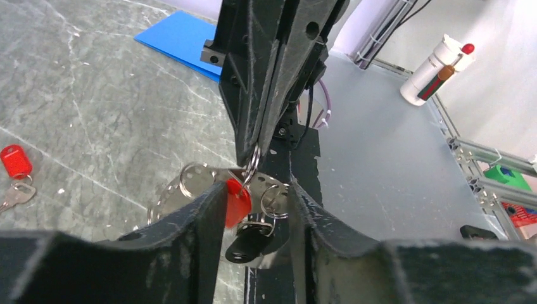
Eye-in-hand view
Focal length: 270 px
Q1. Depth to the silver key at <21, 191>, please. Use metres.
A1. 0.295

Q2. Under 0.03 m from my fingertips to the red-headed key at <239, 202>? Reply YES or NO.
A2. YES

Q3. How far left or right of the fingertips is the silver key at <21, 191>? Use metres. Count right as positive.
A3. -0.264

